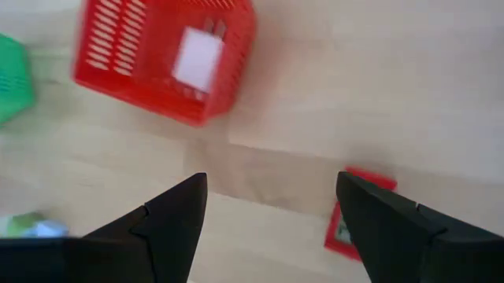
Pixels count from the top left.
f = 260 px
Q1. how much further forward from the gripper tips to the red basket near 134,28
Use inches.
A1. about 7.3in

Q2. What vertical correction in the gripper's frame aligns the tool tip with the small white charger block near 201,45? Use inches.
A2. 2.2in up

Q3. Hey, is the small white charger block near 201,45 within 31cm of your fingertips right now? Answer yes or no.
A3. yes

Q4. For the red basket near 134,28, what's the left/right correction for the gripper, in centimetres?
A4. 13.0cm left

